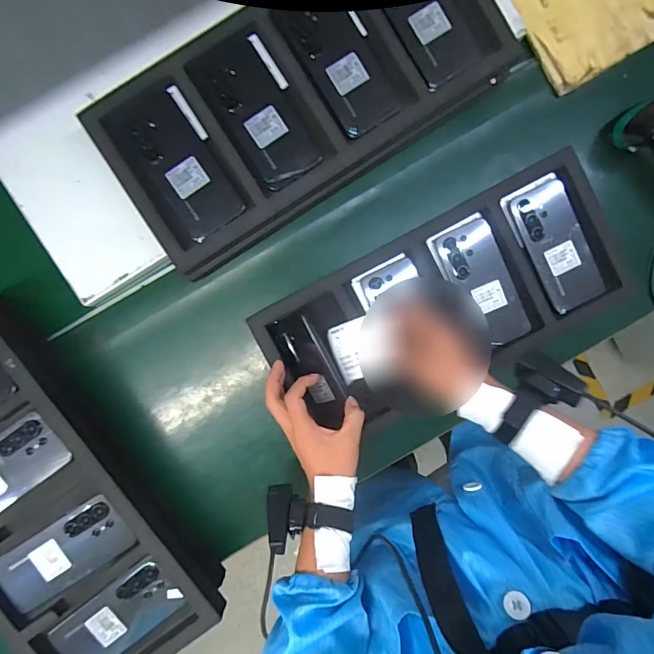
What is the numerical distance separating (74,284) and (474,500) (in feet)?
1.851

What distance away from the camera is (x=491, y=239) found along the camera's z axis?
1.835 feet

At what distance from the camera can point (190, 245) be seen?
495 mm

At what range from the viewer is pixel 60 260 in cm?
54.8

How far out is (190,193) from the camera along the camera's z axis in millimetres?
498

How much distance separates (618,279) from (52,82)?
0.808 meters

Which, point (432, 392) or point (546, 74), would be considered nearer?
point (432, 392)

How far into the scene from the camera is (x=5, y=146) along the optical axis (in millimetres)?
532

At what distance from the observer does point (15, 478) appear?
49.3cm

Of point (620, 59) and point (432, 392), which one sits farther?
point (620, 59)

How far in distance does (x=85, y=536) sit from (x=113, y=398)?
6.56 inches

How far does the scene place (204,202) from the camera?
19.71 inches

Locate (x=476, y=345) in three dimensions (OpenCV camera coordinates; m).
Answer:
(0.166, 0.021, 0.455)

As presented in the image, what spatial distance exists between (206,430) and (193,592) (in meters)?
0.199

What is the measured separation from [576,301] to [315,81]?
44.6 cm

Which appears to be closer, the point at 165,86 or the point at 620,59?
the point at 165,86

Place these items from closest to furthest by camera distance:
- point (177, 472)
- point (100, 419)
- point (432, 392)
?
point (432, 392)
point (100, 419)
point (177, 472)

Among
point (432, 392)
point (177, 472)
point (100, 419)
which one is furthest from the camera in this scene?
point (177, 472)

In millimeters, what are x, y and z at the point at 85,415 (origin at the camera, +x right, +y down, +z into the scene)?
(-299, 110, 505)

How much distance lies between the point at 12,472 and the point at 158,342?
0.226 meters

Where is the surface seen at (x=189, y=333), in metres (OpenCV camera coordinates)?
(-0.194, 0.010, 0.579)

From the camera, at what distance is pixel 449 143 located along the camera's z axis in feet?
1.823

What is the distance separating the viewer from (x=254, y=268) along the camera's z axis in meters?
0.571
